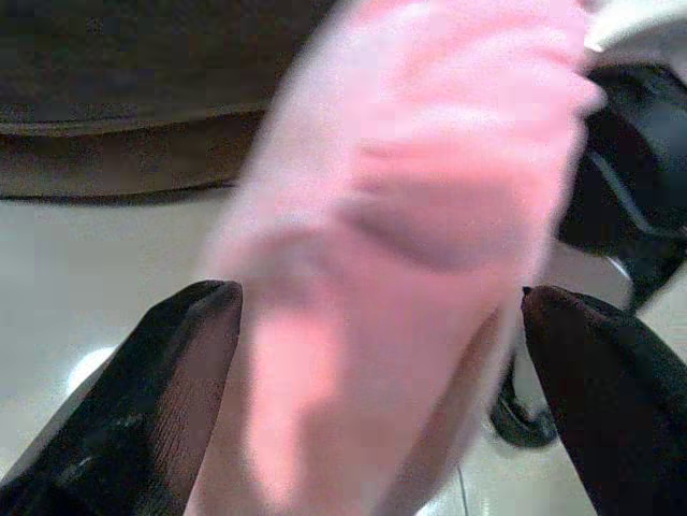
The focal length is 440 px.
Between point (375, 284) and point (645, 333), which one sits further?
point (375, 284)

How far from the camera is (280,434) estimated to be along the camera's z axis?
0.10 meters

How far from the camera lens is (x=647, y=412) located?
0.07m

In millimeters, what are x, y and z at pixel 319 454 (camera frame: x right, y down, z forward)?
(-7, 46, 101)

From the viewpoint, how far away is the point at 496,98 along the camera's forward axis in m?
0.11

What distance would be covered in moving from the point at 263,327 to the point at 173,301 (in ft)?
0.08

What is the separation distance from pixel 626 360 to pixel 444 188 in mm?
52

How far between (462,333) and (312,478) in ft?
0.16

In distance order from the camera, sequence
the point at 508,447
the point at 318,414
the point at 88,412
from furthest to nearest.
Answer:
the point at 508,447, the point at 318,414, the point at 88,412

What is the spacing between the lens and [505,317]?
0.11 metres

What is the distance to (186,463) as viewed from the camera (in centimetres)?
7.5

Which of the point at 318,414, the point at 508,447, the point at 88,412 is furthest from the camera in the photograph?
the point at 508,447

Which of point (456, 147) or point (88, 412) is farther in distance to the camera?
point (456, 147)

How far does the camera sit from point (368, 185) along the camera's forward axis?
104 mm

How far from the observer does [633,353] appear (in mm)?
71

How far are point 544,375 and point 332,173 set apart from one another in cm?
6.7

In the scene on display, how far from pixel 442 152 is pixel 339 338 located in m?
0.05

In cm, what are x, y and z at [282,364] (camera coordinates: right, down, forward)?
(-1.5, 2.5, 10.1)

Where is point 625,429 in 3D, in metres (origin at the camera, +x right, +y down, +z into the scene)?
(0.044, 0.028, 0.070)

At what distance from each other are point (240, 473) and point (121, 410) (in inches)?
2.04

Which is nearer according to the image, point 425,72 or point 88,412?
point 88,412

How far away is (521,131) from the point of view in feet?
0.36

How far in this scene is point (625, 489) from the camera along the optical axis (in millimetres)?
69
